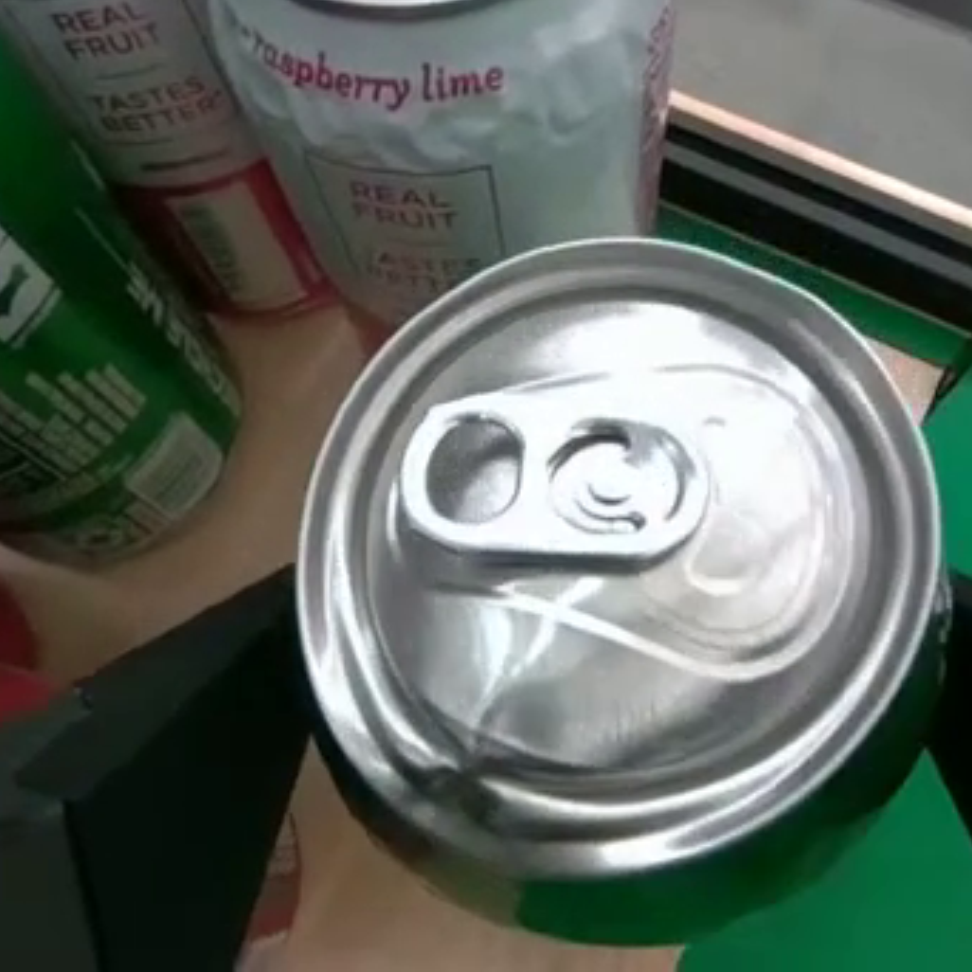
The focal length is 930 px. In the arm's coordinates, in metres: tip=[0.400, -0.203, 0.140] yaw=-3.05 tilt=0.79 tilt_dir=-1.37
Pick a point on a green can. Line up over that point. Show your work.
Green can: pixel (618, 672)
Spot straight below the gripper: (630, 614)
Gap right in the image ≈ -0.001 m
Gap up in the image ≈ -0.013 m
Image right, in the arm's axes = (cos(yaw), sin(yaw)) = (cos(-3.05), sin(-3.05)) = (-0.996, -0.091)
Image up, in the arm's axes = (-sin(yaw), cos(yaw)) = (0.091, -0.996)
Move = gap right * image right + gap up * image up = -0.001 * (-0.996, -0.091) + (-0.013) * (0.091, -0.996) = (0.000, 0.013) m
New position = tip + move = (0.400, -0.203) + (0.000, 0.013) = (0.400, -0.190) m
Distance to move = sqrt(0.000^2 + 0.013^2) = 0.013 m
Lined up already (within 0.02 m)? 0.013 < 0.02, so yes
